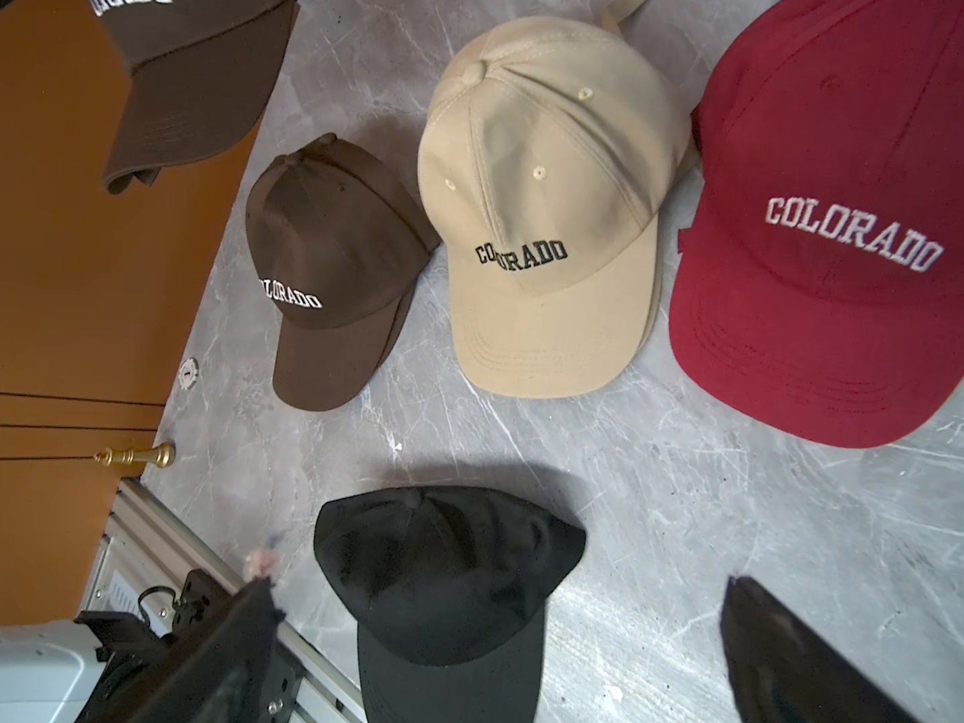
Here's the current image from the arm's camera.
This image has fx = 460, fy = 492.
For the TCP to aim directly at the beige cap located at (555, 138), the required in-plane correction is 34 mm to the right and 68 mm up.
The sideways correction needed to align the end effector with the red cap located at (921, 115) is 180 mm to the right.
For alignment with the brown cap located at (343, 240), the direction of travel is left.
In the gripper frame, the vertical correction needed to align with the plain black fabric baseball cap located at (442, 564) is 174 mm down.
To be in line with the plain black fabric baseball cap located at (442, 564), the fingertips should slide 40 mm to the left.
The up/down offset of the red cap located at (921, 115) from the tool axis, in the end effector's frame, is 83 mm up.
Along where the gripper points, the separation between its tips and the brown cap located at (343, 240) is 319 mm.
